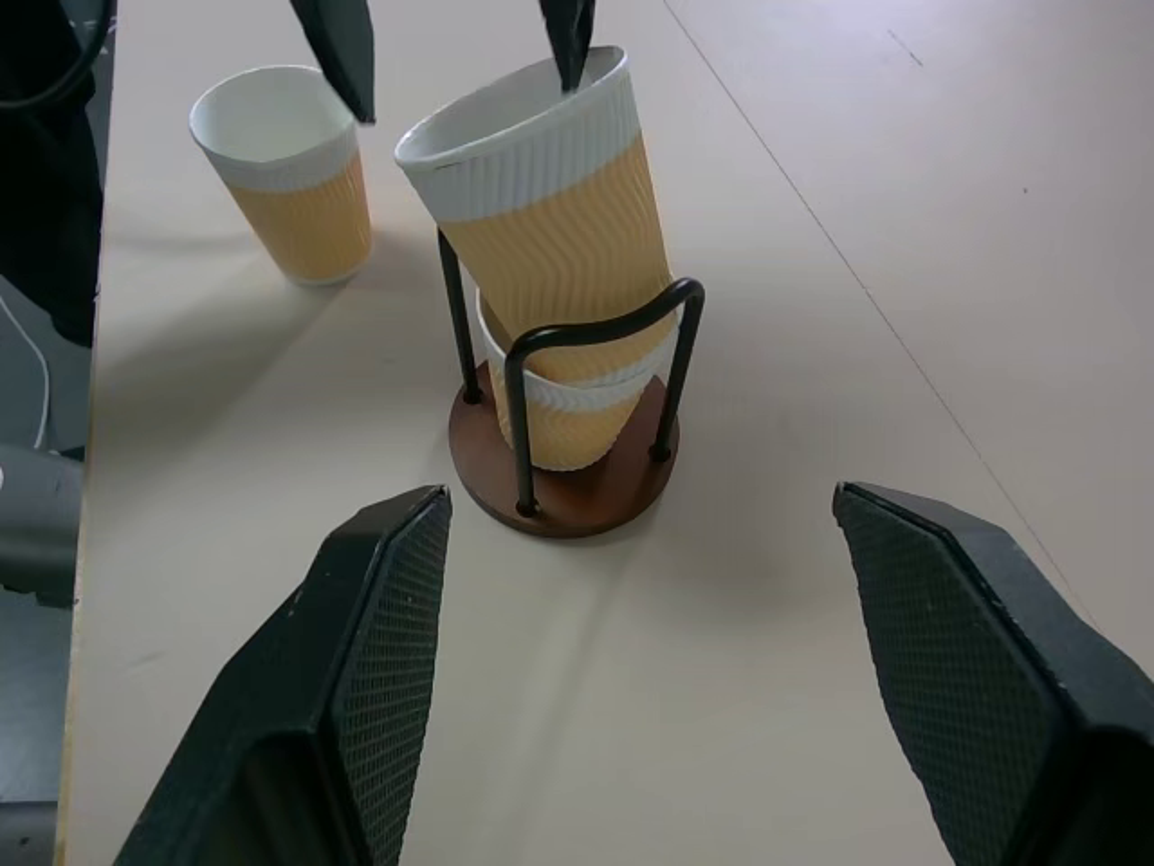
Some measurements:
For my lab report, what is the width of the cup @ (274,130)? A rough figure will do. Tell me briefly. 0.06 m or so.
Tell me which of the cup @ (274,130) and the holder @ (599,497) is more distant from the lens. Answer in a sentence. The cup is deeper.
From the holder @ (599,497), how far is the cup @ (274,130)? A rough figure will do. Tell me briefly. approx 0.25 m
